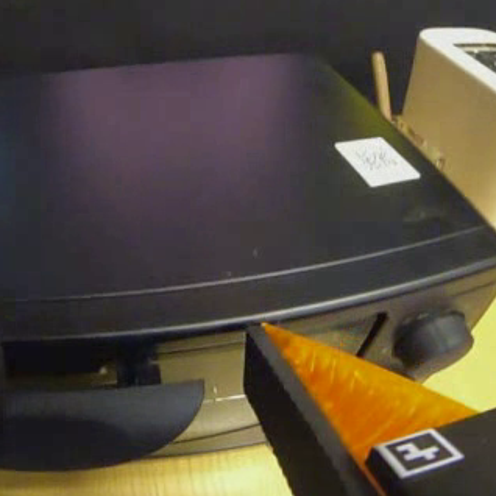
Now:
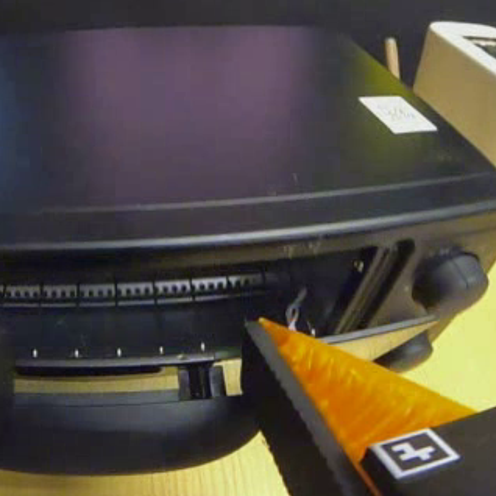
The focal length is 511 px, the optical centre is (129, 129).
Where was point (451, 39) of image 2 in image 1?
[442, 49]
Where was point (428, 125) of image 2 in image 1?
[410, 172]
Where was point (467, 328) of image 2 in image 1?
[465, 359]
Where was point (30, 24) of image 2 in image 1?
[8, 52]
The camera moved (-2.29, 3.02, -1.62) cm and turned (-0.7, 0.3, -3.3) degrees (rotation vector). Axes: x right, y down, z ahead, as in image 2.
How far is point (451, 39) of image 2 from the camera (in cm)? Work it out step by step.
In image 1: (442, 49)
Lens distortion: too large to triangulate
Depth by eye ≈ 46.0 cm
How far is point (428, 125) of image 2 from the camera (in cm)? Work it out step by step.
In image 1: (410, 172)
Lens distortion: too large to triangulate
Depth by eye ≈ 22.6 cm
